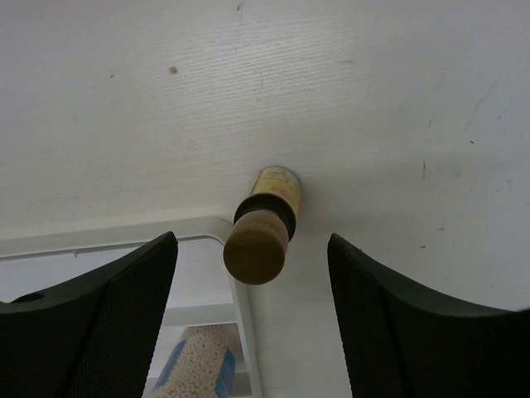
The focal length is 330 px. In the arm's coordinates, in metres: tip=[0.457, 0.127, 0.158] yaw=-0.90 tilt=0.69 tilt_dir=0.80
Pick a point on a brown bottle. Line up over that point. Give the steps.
Brown bottle: pixel (254, 252)
Where the gripper would land: (251, 240)
Gap right in the image ~ 0.003 m
Gap up in the image ~ -0.003 m
Image right, in the arm's axes = (cos(yaw), sin(yaw)) = (cos(-0.90), sin(-0.90)) = (0.622, -0.783)
Image up, in the arm's axes = (-sin(yaw), cos(yaw)) = (0.783, 0.622)
Move = gap right * image right + gap up * image up = 0.003 * (0.622, -0.783) + (-0.003) * (0.783, 0.622) = (0.000, -0.004) m
Goal = tip + move = (0.457, 0.127) + (0.000, -0.004) = (0.457, 0.123) m
Distance to move = sqrt(0.000**2 + (-0.004)**2) = 0.004 m
Lined up before the move (within 0.02 m)? 0.004 < 0.02, so yes
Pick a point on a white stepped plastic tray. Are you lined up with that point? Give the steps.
White stepped plastic tray: pixel (204, 296)
Where the gripper would land: (251, 240)
Gap right in the image ~ -0.068 m
Gap up in the image ~ -0.106 m
Image right, in the arm's axes = (cos(yaw), sin(yaw)) = (cos(-0.90), sin(-0.90)) = (0.622, -0.783)
Image up, in the arm's axes = (-sin(yaw), cos(yaw)) = (0.783, 0.622)
Move = gap right * image right + gap up * image up = -0.068 * (0.622, -0.783) + (-0.106) * (0.783, 0.622) = (-0.125, -0.013) m
Goal = tip + move = (0.457, 0.127) + (-0.125, -0.013) = (0.332, 0.114) m
Distance to move = sqrt((-0.125)**2 + (-0.013)**2) = 0.126 m
Lined up (within 0.02 m)? 0.126 >= 0.02, so no
